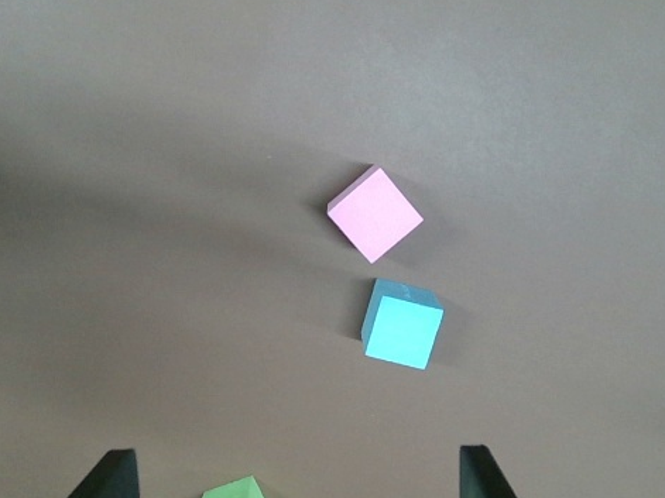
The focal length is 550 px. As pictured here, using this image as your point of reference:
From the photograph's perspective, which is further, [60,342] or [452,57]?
[60,342]

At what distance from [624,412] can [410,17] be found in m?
0.47

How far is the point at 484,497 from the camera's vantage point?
12.1cm

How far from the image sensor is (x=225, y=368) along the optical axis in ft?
1.87

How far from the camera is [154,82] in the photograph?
0.50m

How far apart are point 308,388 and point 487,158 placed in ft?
0.97

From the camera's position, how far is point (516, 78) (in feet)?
1.65

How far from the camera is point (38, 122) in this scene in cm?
51.3

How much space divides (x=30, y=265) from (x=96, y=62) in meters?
0.21

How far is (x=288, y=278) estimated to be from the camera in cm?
54.7

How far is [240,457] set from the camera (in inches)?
23.37

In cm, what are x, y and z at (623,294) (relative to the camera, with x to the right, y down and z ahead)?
(29.6, 4.6, 55.0)

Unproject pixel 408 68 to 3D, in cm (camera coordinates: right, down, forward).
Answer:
(7.0, -16.6, 50.1)

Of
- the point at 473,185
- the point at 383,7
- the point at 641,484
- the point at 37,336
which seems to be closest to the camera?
the point at 383,7

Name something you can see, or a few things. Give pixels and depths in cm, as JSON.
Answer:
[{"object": "light blue block", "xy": [404, 328], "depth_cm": 49.7}, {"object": "pale pink block", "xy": [374, 213], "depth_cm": 46.8}, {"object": "bare table", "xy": [586, 126], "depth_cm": 51.2}]

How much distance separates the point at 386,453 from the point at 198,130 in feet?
1.28

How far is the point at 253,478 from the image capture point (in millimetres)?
600

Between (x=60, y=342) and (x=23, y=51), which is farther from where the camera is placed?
(x=60, y=342)
